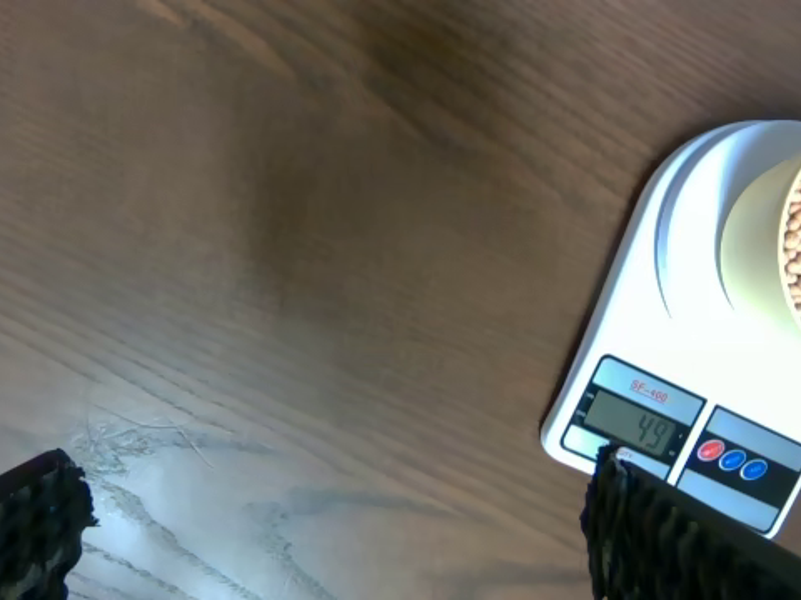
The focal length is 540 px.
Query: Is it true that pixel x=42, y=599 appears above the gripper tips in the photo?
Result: no
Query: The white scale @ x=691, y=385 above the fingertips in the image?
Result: yes
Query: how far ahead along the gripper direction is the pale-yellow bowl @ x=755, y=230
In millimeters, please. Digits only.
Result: 160
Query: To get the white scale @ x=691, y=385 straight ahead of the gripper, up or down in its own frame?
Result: down
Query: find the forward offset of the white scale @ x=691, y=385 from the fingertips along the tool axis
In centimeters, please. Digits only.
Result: 16.7
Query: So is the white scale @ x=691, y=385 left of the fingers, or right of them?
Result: right
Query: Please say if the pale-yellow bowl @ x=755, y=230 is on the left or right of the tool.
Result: right
